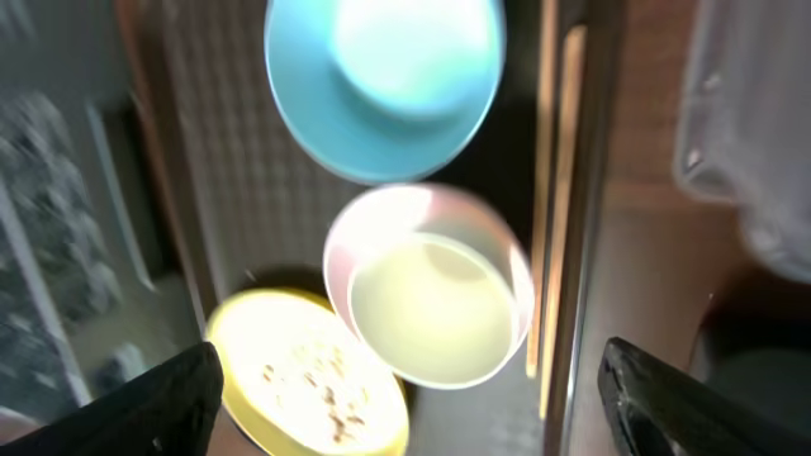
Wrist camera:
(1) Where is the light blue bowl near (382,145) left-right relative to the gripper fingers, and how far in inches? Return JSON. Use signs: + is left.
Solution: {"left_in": 0.5}
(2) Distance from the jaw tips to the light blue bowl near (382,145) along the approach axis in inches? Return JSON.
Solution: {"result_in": 6.4}
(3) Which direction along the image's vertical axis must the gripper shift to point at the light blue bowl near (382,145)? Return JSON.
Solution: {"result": "up"}
